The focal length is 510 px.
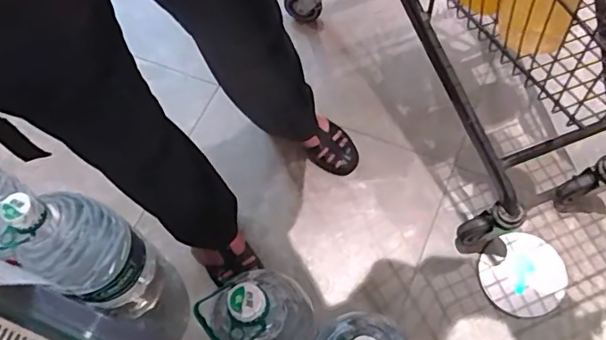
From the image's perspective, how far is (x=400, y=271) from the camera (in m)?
1.005

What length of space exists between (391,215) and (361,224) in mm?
67

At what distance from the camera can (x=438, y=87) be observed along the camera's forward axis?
117.3cm

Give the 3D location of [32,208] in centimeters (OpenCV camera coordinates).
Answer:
(-39.4, 5.9, 78.1)

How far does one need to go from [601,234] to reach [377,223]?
1.466 feet

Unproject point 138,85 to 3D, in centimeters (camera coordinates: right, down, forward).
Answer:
(-21.5, -11.0, 70.3)

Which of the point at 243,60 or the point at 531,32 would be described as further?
the point at 243,60

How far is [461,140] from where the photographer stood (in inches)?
43.82

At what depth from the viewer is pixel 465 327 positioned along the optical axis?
95.0 cm

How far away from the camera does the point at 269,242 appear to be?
42.96 inches

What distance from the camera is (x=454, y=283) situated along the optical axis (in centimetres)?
99.9

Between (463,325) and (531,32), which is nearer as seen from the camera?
(531,32)

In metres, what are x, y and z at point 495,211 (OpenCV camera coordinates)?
(0.357, 0.078, 0.925)

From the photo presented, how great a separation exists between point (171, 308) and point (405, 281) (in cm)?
46.4

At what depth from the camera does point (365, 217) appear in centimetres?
108.6

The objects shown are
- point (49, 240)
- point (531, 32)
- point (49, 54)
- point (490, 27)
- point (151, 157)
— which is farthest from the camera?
point (49, 240)

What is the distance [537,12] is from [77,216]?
2.575 ft

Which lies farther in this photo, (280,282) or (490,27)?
(280,282)

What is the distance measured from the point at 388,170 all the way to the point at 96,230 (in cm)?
58.7

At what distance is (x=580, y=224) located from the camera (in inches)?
39.12

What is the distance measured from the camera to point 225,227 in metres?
1.009

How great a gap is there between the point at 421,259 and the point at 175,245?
0.509 meters

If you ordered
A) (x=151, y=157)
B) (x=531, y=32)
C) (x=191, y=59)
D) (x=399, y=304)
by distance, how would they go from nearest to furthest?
(x=531, y=32)
(x=151, y=157)
(x=399, y=304)
(x=191, y=59)
